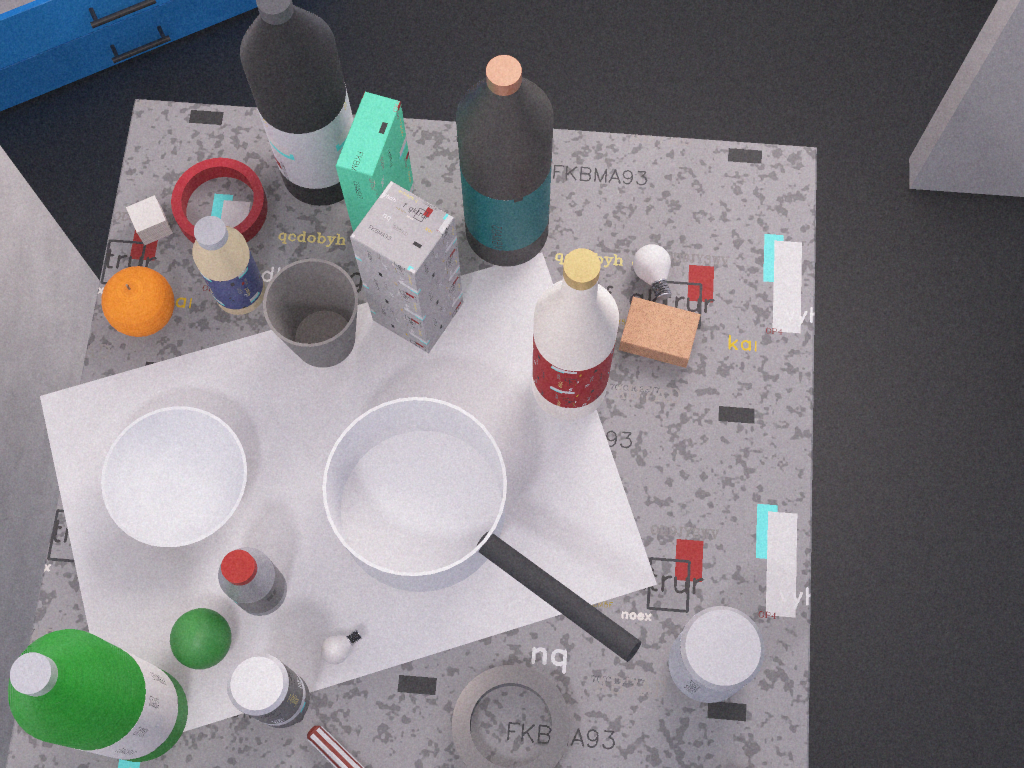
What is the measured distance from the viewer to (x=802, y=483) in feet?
4.49

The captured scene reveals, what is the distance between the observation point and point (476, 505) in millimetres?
1358

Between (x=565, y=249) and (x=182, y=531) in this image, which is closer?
(x=182, y=531)

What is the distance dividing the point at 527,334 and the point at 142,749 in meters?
0.55

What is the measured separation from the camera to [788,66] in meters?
2.59

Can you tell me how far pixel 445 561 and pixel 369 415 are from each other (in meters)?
0.16

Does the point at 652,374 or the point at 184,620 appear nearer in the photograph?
the point at 184,620

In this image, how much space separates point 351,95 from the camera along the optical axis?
2.57 metres

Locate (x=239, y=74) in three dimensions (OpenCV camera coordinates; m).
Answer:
(-0.511, -0.580, 2.586)

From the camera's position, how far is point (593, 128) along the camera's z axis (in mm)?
2546

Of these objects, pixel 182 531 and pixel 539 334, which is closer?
pixel 539 334

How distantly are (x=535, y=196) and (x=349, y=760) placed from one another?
0.55m

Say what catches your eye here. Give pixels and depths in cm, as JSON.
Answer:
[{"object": "bottle", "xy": [252, 581], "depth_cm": 123.7}, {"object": "bulb", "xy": [338, 647], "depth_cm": 129.3}]

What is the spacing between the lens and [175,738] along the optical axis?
128.0 centimetres

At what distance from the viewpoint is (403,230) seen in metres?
1.23

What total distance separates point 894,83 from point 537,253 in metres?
1.38

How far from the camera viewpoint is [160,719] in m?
1.21

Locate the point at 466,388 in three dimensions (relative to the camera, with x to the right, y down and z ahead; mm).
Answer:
(-46, 5, 1402)
